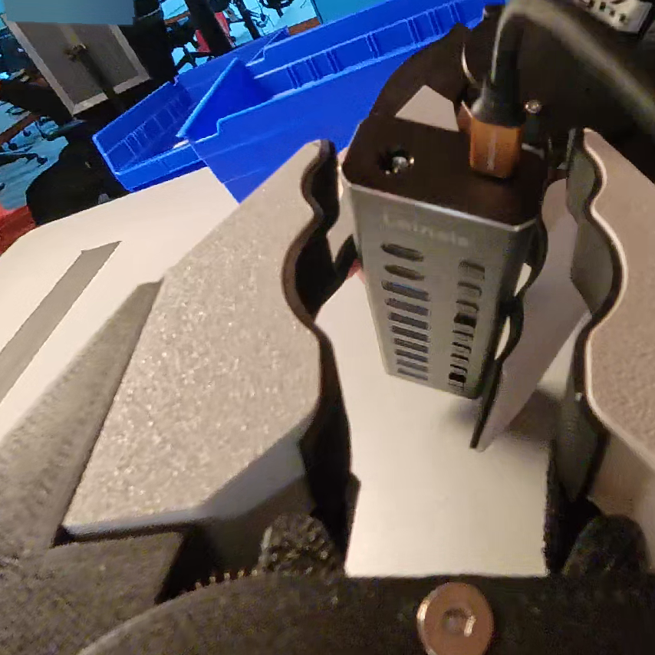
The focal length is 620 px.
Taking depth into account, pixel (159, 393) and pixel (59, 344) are 496 millimeters apart.
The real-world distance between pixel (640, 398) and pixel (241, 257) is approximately 61 millimeters.
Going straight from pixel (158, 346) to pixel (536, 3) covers 83 millimeters.
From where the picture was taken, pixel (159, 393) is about 83 millimeters away.
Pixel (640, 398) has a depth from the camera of 71 millimeters.
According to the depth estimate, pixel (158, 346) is 90 millimeters from the camera.
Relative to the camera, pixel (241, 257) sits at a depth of 100 millimeters.
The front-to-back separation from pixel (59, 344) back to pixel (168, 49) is 1582 millimeters.
